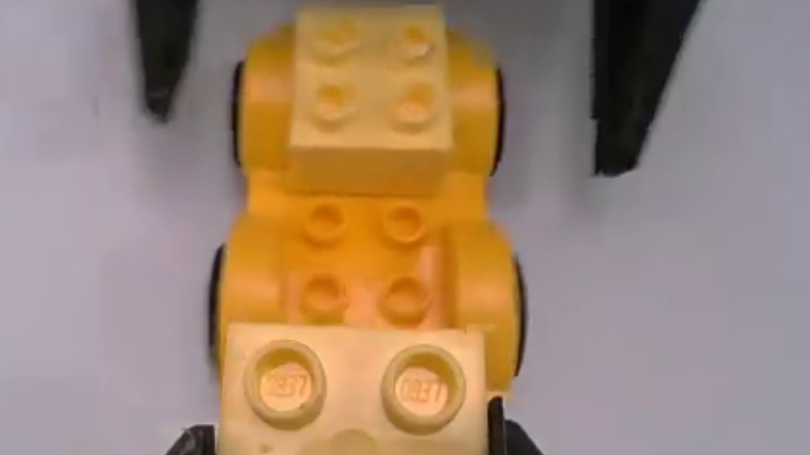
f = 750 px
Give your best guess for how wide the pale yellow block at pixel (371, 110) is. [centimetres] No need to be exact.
3 cm
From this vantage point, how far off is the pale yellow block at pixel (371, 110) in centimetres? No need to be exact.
15 cm
